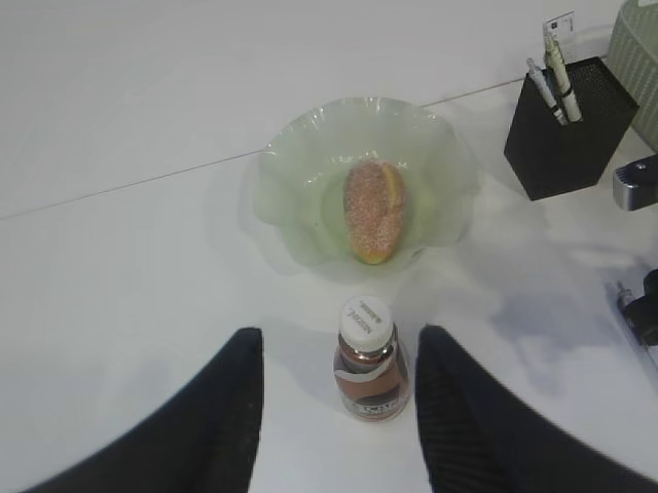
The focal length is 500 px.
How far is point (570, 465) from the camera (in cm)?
6.6
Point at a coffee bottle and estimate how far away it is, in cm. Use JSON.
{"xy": [370, 361], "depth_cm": 31.5}
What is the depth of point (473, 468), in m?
0.08
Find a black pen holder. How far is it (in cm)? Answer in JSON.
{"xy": [567, 129], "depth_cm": 44.3}
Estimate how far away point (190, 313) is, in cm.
49.7
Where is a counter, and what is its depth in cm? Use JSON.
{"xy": [123, 257], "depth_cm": 54.1}
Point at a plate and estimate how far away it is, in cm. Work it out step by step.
Pixel: (292, 196)
Endpoints: (259, 169), (474, 201)
Size in the image = sqrt((474 - 259)^2 + (201 - 169)^2) = 217 px
Actual size ≈ 22.8 cm
Distance = focal length * actual size / size in the image = 500 * 22.8 / 217 = 52.5 cm
